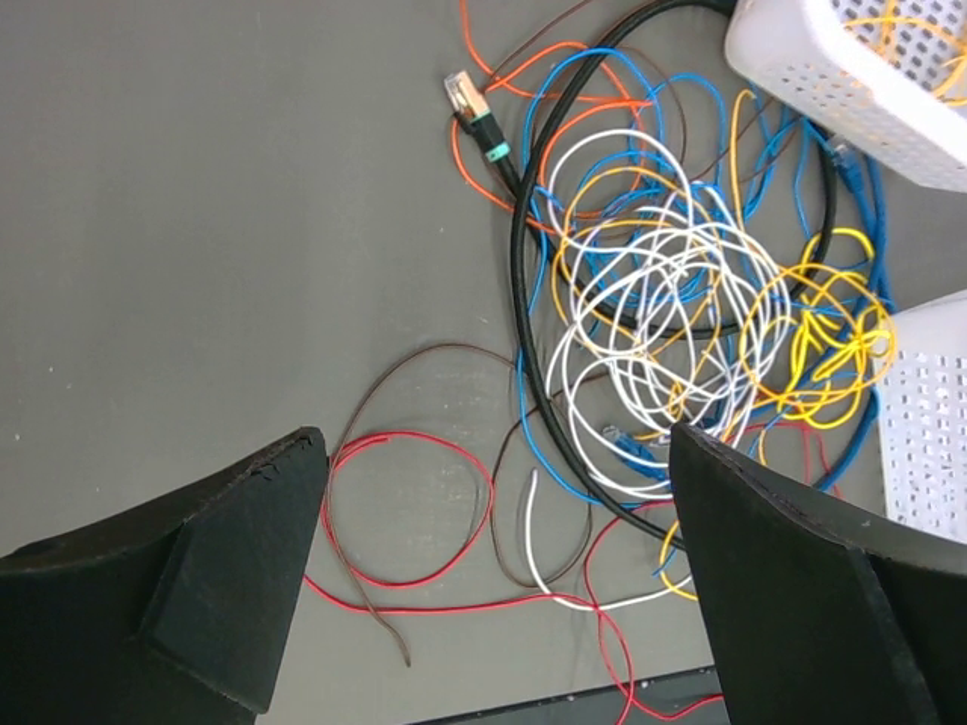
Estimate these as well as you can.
Suppose you drive the end effector forward by 7cm. Would you still come up short of the white perforated plastic basket near (925, 385)? Format: JSON -> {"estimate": true}
teleop check: sideways distance from claw to the white perforated plastic basket near (925, 385), in centimetres? Round it. Format: JSON Use signs: + is right. -> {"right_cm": 28}
